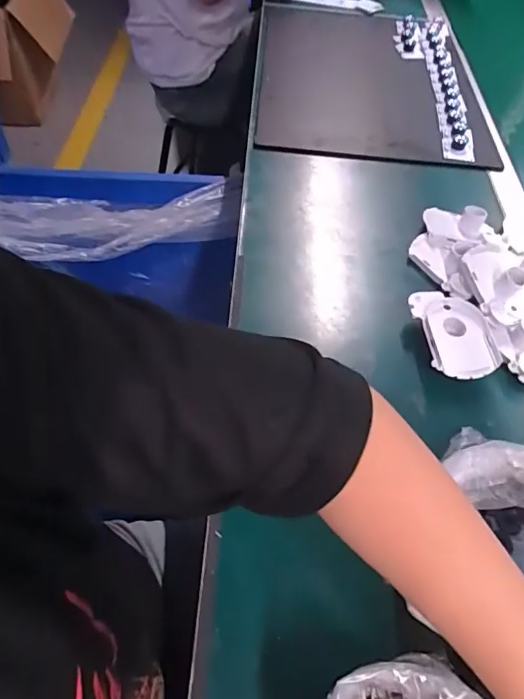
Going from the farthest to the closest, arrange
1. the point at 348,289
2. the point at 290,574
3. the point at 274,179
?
1. the point at 274,179
2. the point at 348,289
3. the point at 290,574

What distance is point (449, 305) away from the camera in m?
0.505

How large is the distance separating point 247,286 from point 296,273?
0.060m

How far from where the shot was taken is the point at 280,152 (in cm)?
68.7

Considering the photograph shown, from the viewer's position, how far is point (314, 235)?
23.54 inches

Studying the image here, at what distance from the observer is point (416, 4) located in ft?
3.100

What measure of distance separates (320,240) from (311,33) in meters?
0.579

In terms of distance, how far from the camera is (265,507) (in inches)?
11.08

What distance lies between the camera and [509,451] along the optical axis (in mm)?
401

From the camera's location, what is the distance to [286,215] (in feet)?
2.003

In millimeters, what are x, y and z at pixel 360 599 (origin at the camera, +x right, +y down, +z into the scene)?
(73, 186, 363)

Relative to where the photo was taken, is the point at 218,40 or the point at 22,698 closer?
the point at 22,698

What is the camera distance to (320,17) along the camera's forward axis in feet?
3.168

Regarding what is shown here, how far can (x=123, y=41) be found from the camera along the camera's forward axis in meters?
1.808

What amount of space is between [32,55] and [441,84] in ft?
4.471

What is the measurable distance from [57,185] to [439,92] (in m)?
0.655

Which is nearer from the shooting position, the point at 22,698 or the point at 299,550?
the point at 22,698

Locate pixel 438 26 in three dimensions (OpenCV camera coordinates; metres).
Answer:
(0.326, -0.595, 0.898)

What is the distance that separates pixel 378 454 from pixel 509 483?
0.628ft

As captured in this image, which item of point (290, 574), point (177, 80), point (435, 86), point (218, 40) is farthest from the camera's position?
point (177, 80)

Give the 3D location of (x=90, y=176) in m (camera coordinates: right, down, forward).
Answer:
(-0.299, -0.300, 0.845)

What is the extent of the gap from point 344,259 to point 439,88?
426 mm

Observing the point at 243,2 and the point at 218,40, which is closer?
the point at 243,2
